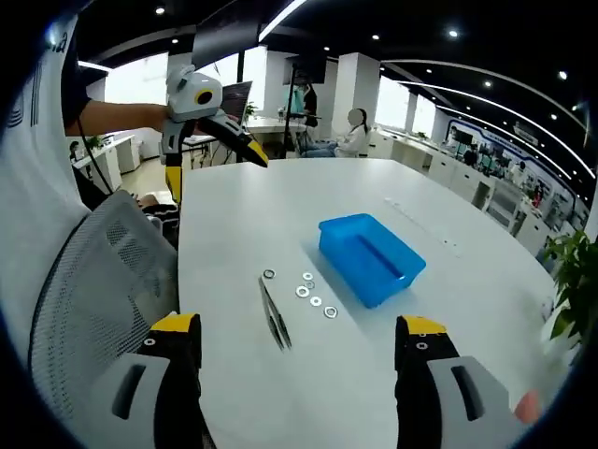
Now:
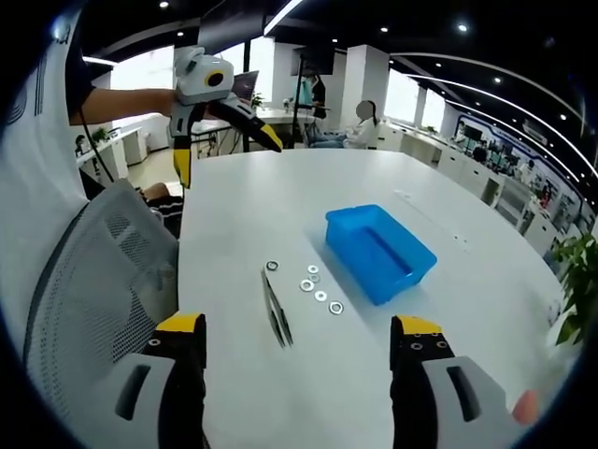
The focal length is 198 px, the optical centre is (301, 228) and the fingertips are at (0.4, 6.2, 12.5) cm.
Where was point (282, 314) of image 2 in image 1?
[280, 319]
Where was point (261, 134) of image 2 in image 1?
[248, 150]
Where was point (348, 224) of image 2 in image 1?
[340, 233]
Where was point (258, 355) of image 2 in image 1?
[258, 359]
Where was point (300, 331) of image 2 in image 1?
[297, 335]
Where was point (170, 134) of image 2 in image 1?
[162, 150]
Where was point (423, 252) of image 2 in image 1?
[413, 257]
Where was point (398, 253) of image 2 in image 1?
[389, 259]
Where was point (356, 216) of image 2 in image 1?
[348, 225]
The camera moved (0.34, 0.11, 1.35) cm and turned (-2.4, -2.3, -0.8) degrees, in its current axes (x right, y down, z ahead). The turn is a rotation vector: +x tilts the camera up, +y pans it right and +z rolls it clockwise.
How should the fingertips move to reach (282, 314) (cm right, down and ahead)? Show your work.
Same point in image 1: (280, 319)
Lens distortion: small
With the camera's turn undone = (280, 319) rotated by (2.4, 2.3, 0.8) degrees = (287, 309)
Shift in x = 287 - 282 = 5 px, too small to triangulate
Depth ≈ 22.9 cm
Right of the camera ≈ -2.3 cm
Down from the camera ≈ 10.7 cm
Offset = (right, down, depth) - fingertips = (-2.3, 10.7, 22.9) - (0.4, 6.2, 12.5) = (-2.7, 4.5, 10.4) cm
Is that point where the fingertips would close? no
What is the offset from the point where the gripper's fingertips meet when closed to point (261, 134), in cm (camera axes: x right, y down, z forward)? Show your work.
Same point in image 1: (248, 150)
Lens distortion: small
With the camera's turn undone = (248, 150) rotated by (2.4, 2.3, 0.8) degrees = (257, 140)
Shift in y = 140 - 134 = 6 px, too small to triangulate
Depth ≈ 26.5 cm
Right of the camera ≈ -5.9 cm
Down from the camera ≈ -14.0 cm
Offset = (right, down, depth) - fingertips = (-5.9, -14.0, 26.5) - (0.4, 6.2, 12.5) = (-6.3, -20.2, 14.0) cm
Is that point where the fingertips would close? no
